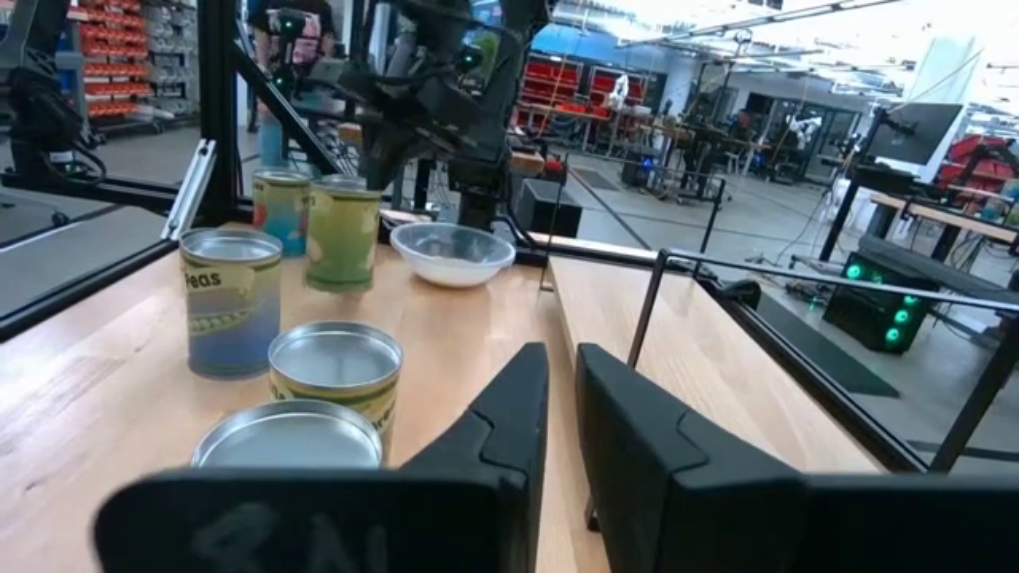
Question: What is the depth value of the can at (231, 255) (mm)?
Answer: Around 364mm

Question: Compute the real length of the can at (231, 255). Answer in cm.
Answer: Around 11.2cm

